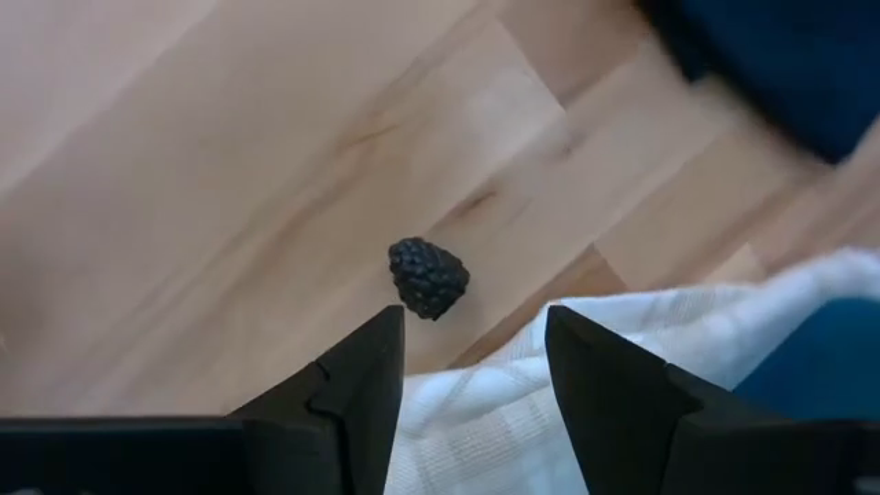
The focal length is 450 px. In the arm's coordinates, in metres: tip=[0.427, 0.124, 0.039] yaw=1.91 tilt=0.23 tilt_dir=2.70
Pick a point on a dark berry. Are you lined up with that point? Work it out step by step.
Dark berry: at (432, 277)
Where the gripper would land: (457, 292)
Offset right in the image ≈ -0.008 m
Offset up in the image ≈ 0.005 m
Image right, in the arm's axes = (cos(yaw), sin(yaw)) = (cos(1.91), sin(1.91)) = (-0.333, 0.943)
Image up, in the arm's axes = (-sin(yaw), cos(yaw)) = (-0.943, -0.333)
Move = offset right × image right + offset up × image up = -0.008 × (-0.333, 0.943) + 0.005 × (-0.943, -0.333) = (-0.002, -0.009) m
Target = tip + move = (0.427, 0.124) + (-0.002, -0.009) = (0.425, 0.115) m
Distance to move = √((-0.002)² + (-0.009)²) = 0.009 m
Lined up (within 0.02 m)? 0.009 < 0.02, so yes
